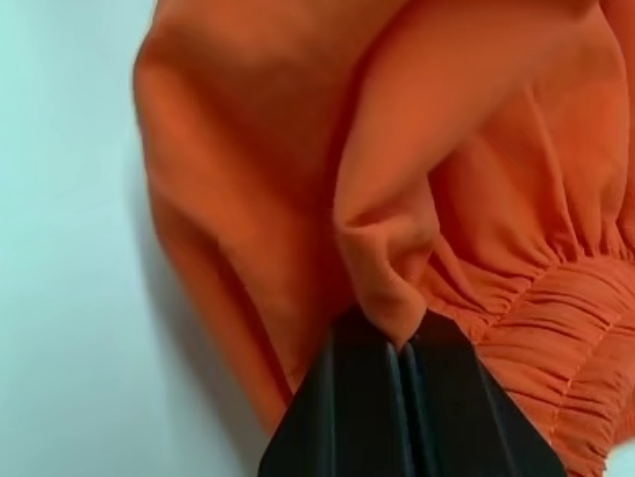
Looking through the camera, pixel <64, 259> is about 11.5 centimeters away.
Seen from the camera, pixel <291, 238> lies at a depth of 8.9 centimeters.
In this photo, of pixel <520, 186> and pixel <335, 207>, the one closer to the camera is pixel <335, 207>.
